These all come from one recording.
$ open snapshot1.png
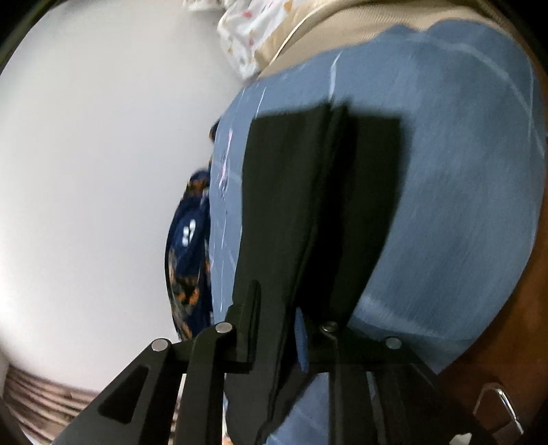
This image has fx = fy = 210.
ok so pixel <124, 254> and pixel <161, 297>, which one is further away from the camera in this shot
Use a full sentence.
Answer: Given pixel <124, 254> and pixel <161, 297>, the farther one from the lens is pixel <161, 297>.
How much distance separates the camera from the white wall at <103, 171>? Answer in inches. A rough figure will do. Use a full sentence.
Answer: The distance between the lens and the white wall at <103, 171> is 20 inches.
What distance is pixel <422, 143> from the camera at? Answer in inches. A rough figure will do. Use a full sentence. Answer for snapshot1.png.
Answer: Judging by eye, pixel <422, 143> is 2 inches from the camera.
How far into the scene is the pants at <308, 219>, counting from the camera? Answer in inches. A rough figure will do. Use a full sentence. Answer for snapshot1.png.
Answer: The z-distance from the camera to the pants at <308, 219> is 4 inches.
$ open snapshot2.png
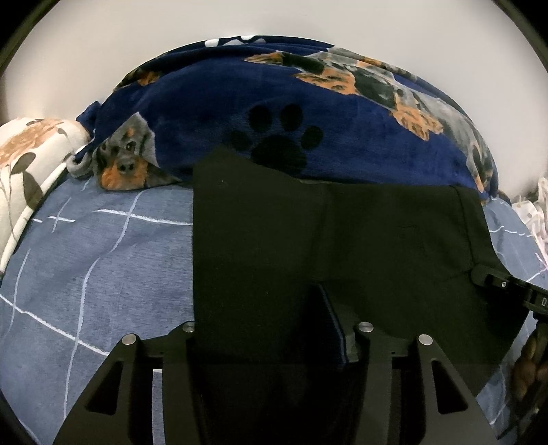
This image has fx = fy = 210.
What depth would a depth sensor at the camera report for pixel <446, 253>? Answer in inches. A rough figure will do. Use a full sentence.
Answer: Along the camera's viewing axis, pixel <446, 253> is 5 inches out.
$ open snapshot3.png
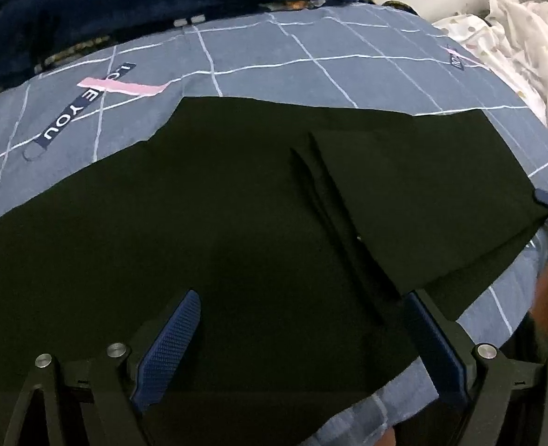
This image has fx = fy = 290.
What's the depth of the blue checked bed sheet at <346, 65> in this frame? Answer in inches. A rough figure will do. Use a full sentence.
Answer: The blue checked bed sheet at <346, 65> appears at a camera distance of 12 inches.
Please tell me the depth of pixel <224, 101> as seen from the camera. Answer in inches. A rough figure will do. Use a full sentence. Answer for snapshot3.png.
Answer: Measured from the camera, pixel <224, 101> is 8 inches away.
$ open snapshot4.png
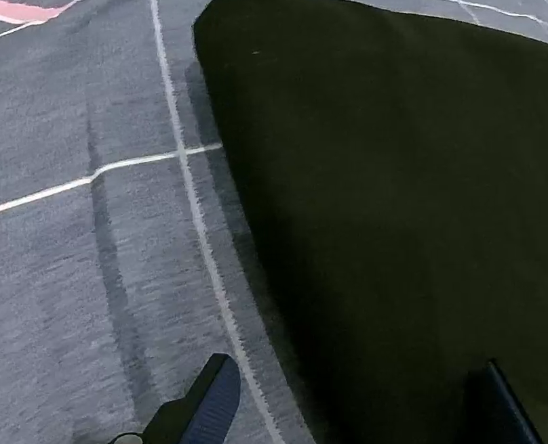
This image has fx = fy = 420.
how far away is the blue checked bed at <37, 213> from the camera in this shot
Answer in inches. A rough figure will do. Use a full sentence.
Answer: The blue checked bed at <37, 213> sits 5 inches from the camera.
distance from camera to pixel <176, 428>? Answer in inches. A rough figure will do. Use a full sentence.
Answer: Pixel <176, 428> lies at roughly 3 inches from the camera.
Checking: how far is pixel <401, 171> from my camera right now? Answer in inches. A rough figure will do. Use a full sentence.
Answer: In this image, the depth of pixel <401, 171> is roughly 5 inches.
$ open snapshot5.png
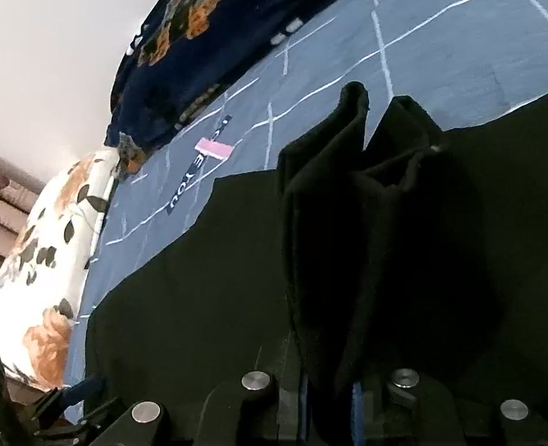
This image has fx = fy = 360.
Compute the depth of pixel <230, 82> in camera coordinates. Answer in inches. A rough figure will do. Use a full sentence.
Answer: Pixel <230, 82> lies at roughly 19 inches from the camera.
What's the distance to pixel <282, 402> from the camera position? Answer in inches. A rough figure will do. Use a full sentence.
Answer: Pixel <282, 402> is at a depth of 3 inches.
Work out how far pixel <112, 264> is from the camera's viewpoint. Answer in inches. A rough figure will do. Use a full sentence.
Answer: The z-distance from the camera to pixel <112, 264> is 22 inches.
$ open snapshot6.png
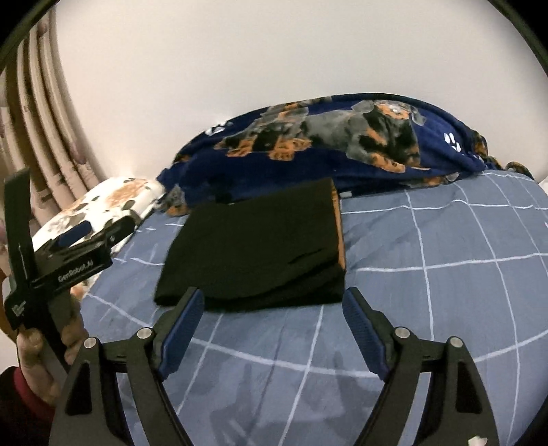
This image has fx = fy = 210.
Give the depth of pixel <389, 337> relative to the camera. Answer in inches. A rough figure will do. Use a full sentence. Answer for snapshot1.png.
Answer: The range from the camera to pixel <389, 337> is 3 inches.
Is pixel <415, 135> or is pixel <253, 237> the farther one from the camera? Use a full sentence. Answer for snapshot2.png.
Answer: Of the pair pixel <415, 135> and pixel <253, 237>, the one farther out is pixel <415, 135>.
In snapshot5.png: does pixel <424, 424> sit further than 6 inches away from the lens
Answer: No.
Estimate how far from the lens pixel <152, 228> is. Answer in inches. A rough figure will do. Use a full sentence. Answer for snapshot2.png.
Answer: The picture puts pixel <152, 228> at a depth of 6 inches.
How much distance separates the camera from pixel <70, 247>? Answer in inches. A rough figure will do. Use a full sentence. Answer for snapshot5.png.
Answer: The z-distance from the camera to pixel <70, 247> is 27 inches.
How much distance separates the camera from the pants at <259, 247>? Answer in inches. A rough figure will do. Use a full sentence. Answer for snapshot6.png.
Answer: The distance between the lens and the pants at <259, 247> is 11 inches.
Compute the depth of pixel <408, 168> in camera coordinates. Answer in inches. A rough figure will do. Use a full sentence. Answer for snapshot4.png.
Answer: The depth at pixel <408, 168> is 6 inches.
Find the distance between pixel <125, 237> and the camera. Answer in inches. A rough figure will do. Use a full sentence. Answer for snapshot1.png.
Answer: Along the camera's viewing axis, pixel <125, 237> is 24 inches out.
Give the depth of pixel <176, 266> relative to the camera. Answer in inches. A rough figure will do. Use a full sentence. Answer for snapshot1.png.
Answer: The picture puts pixel <176, 266> at a depth of 23 inches.
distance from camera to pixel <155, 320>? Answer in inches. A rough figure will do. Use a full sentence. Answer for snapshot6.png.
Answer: Measured from the camera, pixel <155, 320> is 11 inches away.
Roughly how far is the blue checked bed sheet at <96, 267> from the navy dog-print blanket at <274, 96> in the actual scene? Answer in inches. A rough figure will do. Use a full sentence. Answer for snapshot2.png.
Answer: The direct distance between the blue checked bed sheet at <96, 267> and the navy dog-print blanket at <274, 96> works out to 8 inches.
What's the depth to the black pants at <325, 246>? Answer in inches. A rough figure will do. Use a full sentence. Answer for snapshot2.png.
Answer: The black pants at <325, 246> appear at a camera distance of 5 inches.
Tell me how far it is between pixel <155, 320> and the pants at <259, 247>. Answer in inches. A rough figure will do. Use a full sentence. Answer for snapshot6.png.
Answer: Pixel <155, 320> and the pants at <259, 247> sit about 8 inches from each other.
